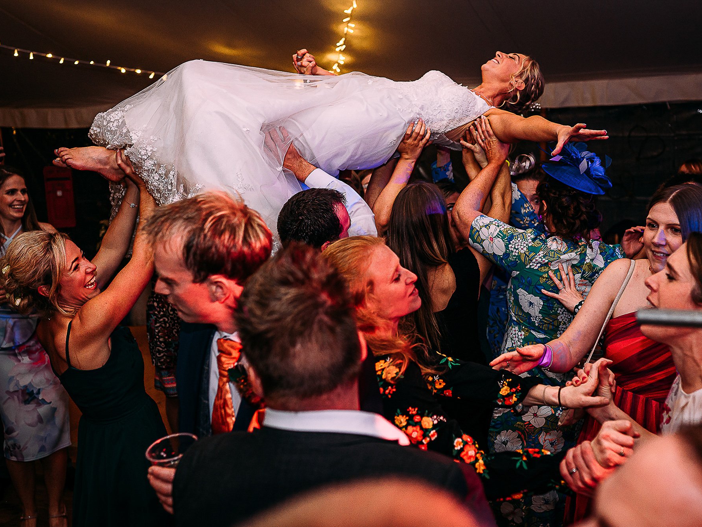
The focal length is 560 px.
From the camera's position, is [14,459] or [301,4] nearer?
[14,459]

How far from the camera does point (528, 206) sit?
3.25 meters

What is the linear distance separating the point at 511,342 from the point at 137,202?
68.6 inches

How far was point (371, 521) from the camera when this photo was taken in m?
0.67

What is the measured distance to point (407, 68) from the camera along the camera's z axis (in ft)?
15.8

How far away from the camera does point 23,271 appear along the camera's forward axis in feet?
6.40

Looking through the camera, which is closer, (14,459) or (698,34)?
(14,459)

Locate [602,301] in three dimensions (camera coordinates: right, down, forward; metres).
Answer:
(0.87, 0.13, 1.96)

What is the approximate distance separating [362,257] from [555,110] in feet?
14.2

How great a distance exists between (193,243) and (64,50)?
435 cm

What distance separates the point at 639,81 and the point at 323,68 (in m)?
2.66

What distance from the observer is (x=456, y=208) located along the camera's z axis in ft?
8.58

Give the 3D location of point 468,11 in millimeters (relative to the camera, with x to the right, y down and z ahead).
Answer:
(773, -1657, 3703)

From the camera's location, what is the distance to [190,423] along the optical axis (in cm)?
154

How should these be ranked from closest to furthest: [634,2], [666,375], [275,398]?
1. [275,398]
2. [666,375]
3. [634,2]

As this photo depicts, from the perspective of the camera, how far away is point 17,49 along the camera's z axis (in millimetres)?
4673

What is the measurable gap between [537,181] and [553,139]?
1.02 m

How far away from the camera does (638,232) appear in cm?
300

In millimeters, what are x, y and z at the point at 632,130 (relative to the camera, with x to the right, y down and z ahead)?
(2518, -1191, 5026)

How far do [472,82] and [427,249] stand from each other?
296cm

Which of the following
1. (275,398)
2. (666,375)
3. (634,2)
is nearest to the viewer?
(275,398)

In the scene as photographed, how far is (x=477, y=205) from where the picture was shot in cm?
264
